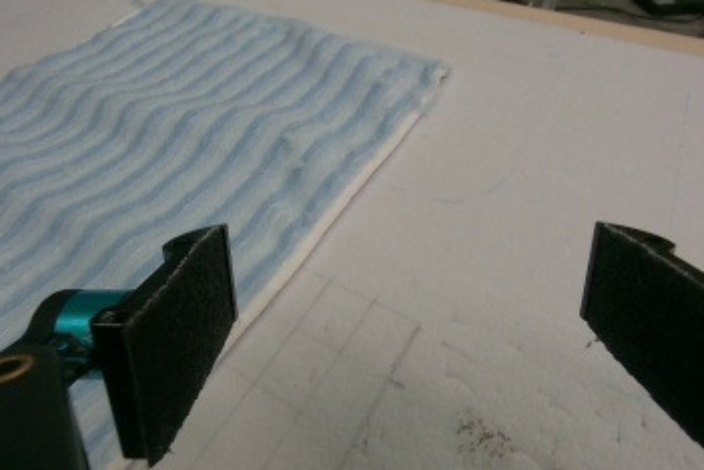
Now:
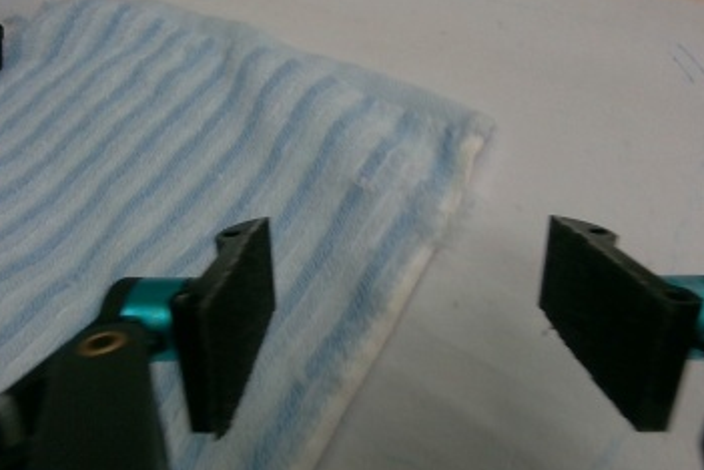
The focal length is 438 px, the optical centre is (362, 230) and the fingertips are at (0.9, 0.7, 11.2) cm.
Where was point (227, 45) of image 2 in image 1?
[287, 29]
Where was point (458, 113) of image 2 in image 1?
[431, 61]
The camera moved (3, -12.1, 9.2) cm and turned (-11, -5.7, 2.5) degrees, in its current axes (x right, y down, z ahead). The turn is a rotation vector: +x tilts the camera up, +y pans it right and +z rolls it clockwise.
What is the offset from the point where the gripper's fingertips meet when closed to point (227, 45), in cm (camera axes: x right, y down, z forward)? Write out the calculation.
Match in image 1: (287, 29)
Lens distortion: small
With the camera's turn undone = (287, 29) rotated by (11, 5.7, -2.5) degrees = (314, -77)
Parallax in y = -77 - 45 = -122 px
Pixels from centre = -77 - 230 = -307 px
Depth = (focal length × move down - pixels from centre × move ahead) / parallax = (438 × (-12.1) - (-307) × 9.2) / (-122) = (-5299.8 - (-2824.4)) / (-122) = -2475.4 / (-122) = 20.3 cm
Right of the camera = (x - centre x) × depth / focal length = (227 - 362) × 20.3 / 438 = -6.3 cm
Down from the camera = (y - centre y) × depth / focal length = (45 - 230) × 20.3 / 438 = -8.6 cm
From the fingertips = (right, down, depth) - fingertips = (-6.3, -8.6, 20.3) - (0.9, 0.7, 11.2) = (-7.2, -9.3, 9.1) cm
Between the fingers? no
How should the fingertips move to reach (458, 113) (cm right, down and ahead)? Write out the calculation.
Match in image 1: (431, 61)
Lens distortion: small
With the camera's turn undone = (431, 61) rotated by (11, 5.7, -2.5) degrees = (476, -54)
Parallax in y = -54 - 113 = -167 px
Pixels from centre = -54 - 230 = -284 px
Depth = (focal length × move down - pixels from centre × move ahead) / parallax = (438 × (-12.1) - (-284) × 9.2) / (-167) = (-5299.8 - (-2612.8)) / (-167) = -2687 / (-167) = 16.1 cm
Right of the camera = (x - centre x) × depth / focal length = (458 - 362) × 16.1 / 438 = 3.5 cm
Down from the camera = (y - centre y) × depth / focal length = (113 - 230) × 16.1 / 438 = -4.3 cm
From the fingertips = (right, down, depth) - fingertips = (3.5, -4.3, 16.1) - (0.9, 0.7, 11.2) = (2.6, -5.0, 4.9) cm
Between the fingers? no
